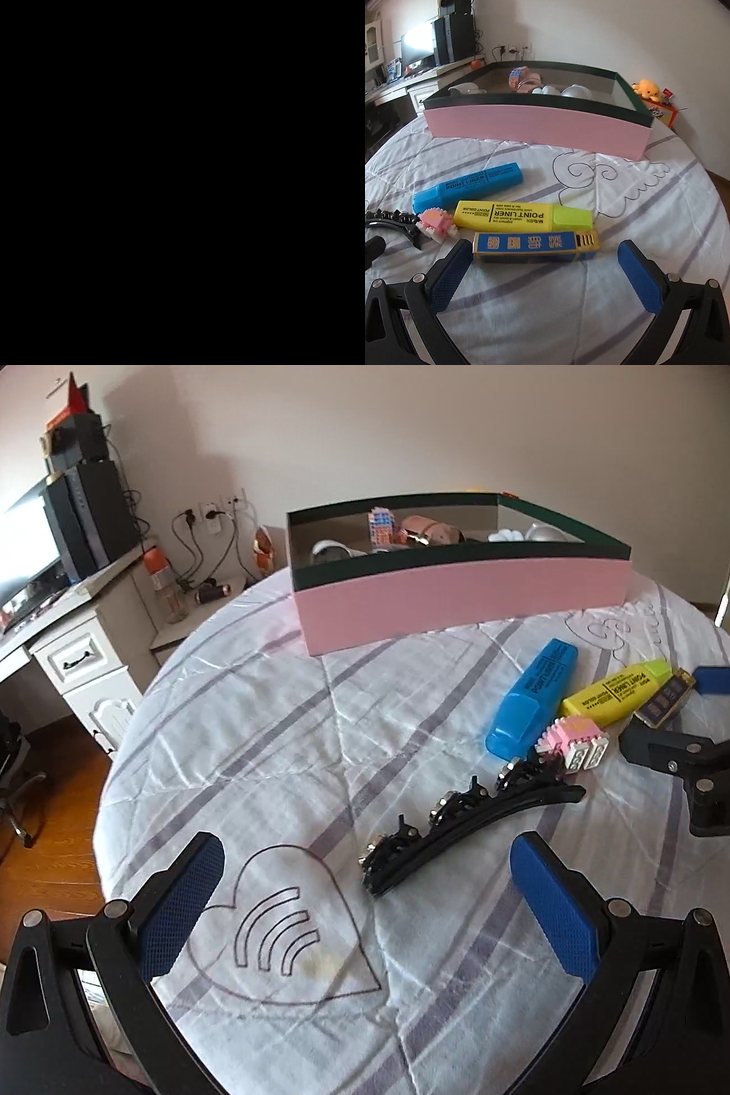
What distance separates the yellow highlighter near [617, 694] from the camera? 0.14m.
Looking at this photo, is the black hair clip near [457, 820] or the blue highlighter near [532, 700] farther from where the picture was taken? The blue highlighter.
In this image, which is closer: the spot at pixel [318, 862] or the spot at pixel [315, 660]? The spot at pixel [318, 862].
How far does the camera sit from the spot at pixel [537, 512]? 0.30m.
